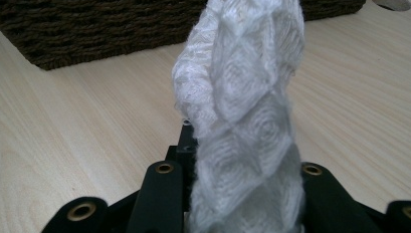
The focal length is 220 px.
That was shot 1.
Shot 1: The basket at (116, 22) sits 19.6cm from the camera.
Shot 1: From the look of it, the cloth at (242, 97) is 6.3cm from the camera.
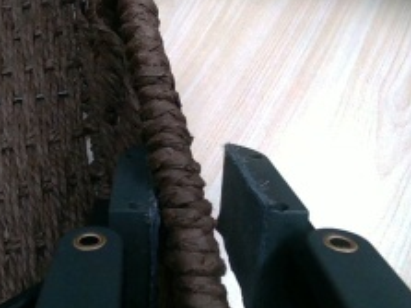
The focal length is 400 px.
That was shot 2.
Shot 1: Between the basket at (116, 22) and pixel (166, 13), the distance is 4.6cm.
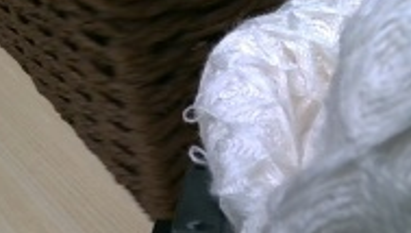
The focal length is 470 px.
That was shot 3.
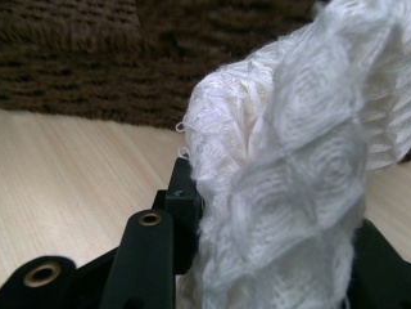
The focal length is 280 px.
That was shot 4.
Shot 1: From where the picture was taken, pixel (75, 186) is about 15.1cm away.
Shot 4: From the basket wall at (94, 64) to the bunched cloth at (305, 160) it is 12.5cm.
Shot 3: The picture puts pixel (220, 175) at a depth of 7.7cm.
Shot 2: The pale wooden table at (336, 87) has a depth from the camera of 26.0cm.
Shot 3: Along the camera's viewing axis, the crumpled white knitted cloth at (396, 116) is 5.5cm out.
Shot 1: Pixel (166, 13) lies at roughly 20.7cm from the camera.
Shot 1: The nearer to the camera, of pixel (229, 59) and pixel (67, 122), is pixel (229, 59).
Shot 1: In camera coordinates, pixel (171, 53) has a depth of 22.7cm.
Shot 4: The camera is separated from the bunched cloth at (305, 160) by 5.7cm.
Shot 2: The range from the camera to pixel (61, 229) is 18.1cm.
